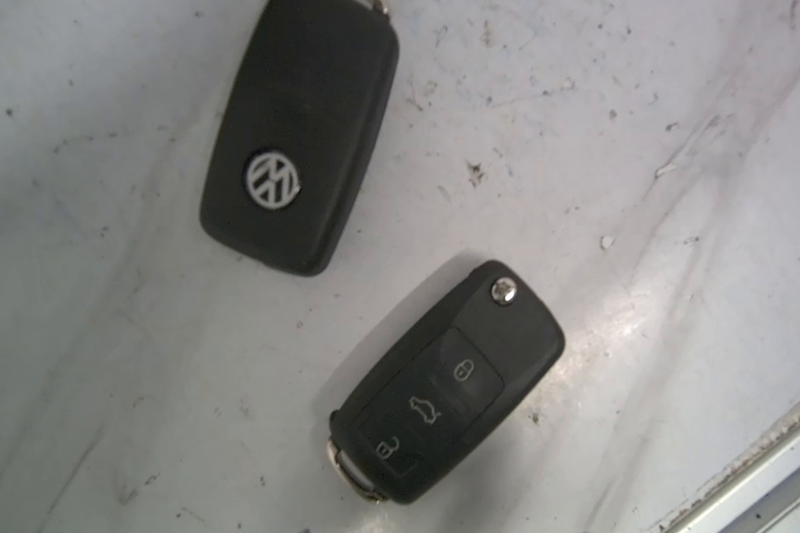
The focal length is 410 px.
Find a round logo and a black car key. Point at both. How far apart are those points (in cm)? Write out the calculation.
Round logo: at (270, 177), depth ≈ 9.4 cm
Black car key: at (466, 363), depth ≈ 10.2 cm
Offset in the image plane ≈ 6.1 cm
Depth offset = 10.2 - 9.4 = 0.8 cm
Total distance = √(offset in the image plane² + depth offset²) = √(6.1² + 0.8²) = 6.2 cm
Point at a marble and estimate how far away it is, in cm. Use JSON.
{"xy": [710, 136], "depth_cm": 11.6}
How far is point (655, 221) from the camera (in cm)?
11.7
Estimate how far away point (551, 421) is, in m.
0.121
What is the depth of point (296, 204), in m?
0.095
